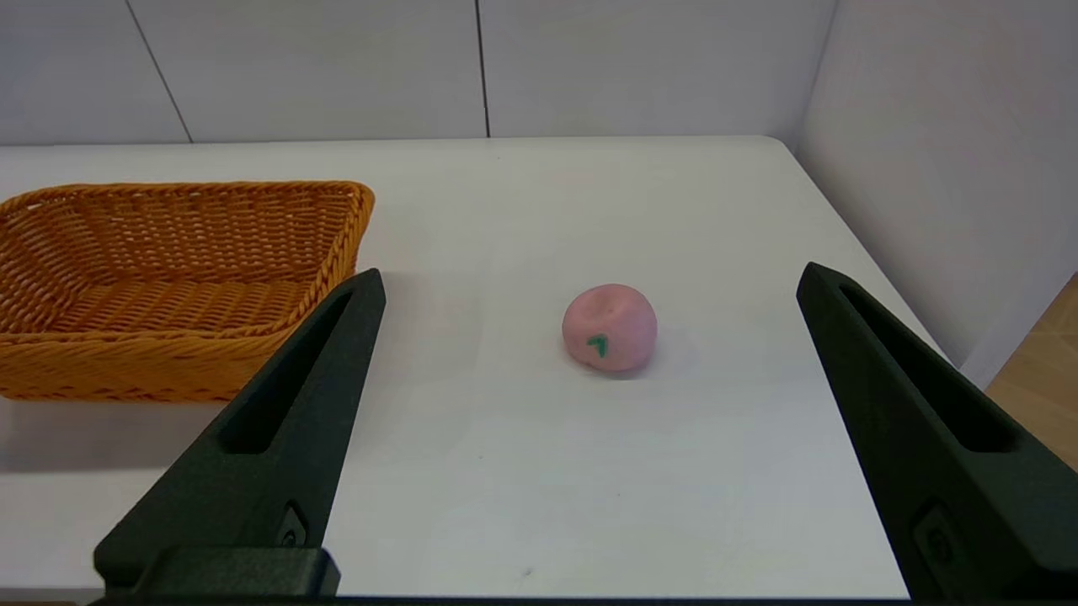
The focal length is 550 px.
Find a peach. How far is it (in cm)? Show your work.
Pixel: (609, 327)
Endpoints: (562, 329), (657, 329)
Apparent size = 657 − 562 = 95 px
Physical size ≈ 6.3 cm
Depth = focal length × physical size / apparent size = 550 × 6.3 / 95 = 36.5 cm
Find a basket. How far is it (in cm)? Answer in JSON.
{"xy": [169, 278], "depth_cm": 46.2}
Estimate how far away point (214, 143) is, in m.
0.65
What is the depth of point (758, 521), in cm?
29.4
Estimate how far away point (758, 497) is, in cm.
30.4
